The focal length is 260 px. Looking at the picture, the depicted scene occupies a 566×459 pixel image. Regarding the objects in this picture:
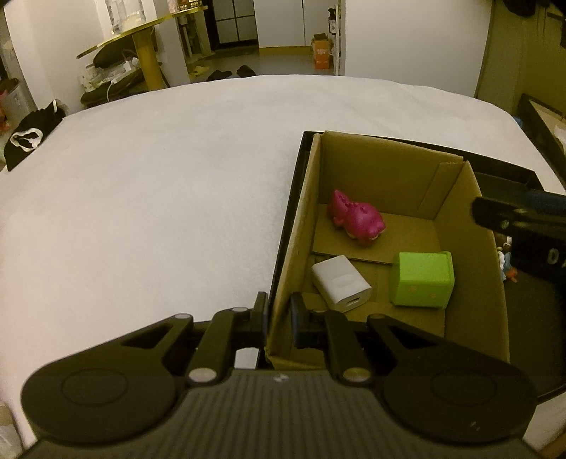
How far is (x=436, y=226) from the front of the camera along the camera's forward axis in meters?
0.248

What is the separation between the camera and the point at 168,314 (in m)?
0.236

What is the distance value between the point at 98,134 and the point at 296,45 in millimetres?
2307

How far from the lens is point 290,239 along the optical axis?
0.515ft

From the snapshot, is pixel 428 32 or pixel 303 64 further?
pixel 303 64

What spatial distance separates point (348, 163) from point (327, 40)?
1980mm

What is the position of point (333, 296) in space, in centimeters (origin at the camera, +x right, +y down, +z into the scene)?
(4.2, 4.7, 19.8)

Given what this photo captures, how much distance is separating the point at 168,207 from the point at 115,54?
1487mm

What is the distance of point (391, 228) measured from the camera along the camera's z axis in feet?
0.847

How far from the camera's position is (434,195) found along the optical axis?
234 millimetres

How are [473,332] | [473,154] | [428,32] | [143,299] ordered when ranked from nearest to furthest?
[473,332] < [143,299] < [473,154] < [428,32]

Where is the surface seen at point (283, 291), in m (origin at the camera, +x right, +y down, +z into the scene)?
(0.002, 0.030, 0.137)

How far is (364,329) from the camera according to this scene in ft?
0.301

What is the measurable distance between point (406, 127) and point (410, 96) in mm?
174

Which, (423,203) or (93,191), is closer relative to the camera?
(423,203)

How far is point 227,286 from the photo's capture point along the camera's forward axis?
0.824 ft

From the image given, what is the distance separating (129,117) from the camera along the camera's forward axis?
54.9 centimetres
